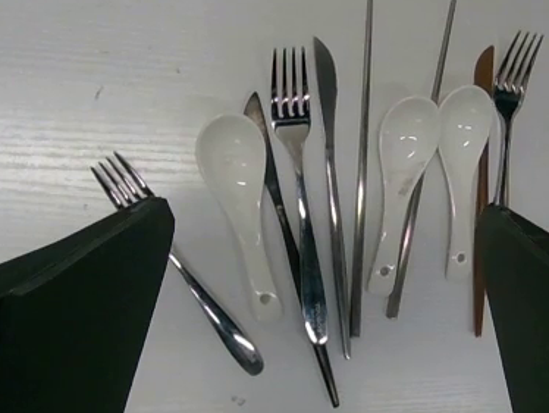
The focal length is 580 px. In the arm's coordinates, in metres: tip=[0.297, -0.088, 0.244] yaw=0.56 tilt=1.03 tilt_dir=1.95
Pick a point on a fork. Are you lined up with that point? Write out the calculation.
Fork: pixel (289, 93)
Where the gripper would land if it went straight down: (231, 217)
Error right in the image: about 0.036 m
Error up in the image: about 0.082 m
Image right, in the arm's axes = (cos(yaw), sin(yaw)) = (cos(0.56), sin(0.56)) = (0.847, 0.531)
Image up, in the arm's axes = (-sin(yaw), cos(yaw)) = (-0.531, 0.847)
Move = error right * image right + error up * image up = 0.036 * (0.847, 0.531) + 0.082 * (-0.531, 0.847) = (-0.013, 0.089) m
New position = tip + move = (0.297, -0.088) + (-0.013, 0.089) = (0.284, 0.001) m
Length of the move = sqrt((-0.013)^2 + 0.089^2) = 0.090 m
Lined up (within 0.02 m)? 0.090 >= 0.02, so no
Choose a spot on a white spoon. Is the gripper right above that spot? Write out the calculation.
White spoon: pixel (410, 125)
Where the gripper would land if it went straight down: (231, 217)
Error right in the image: about 0.115 m
Error up in the image: about 0.063 m
Image right, in the arm's axes = (cos(yaw), sin(yaw)) = (cos(0.56), sin(0.56)) = (0.847, 0.531)
Image up, in the arm's axes = (-sin(yaw), cos(yaw)) = (-0.531, 0.847)
Move = error right * image right + error up * image up = 0.115 * (0.847, 0.531) + 0.063 * (-0.531, 0.847) = (0.064, 0.114) m
New position = tip + move = (0.297, -0.088) + (0.064, 0.114) = (0.361, 0.026) m
Length of the move = sqrt(0.064^2 + 0.114^2) = 0.131 m
Lined up (within 0.02 m)? 0.131 >= 0.02, so no
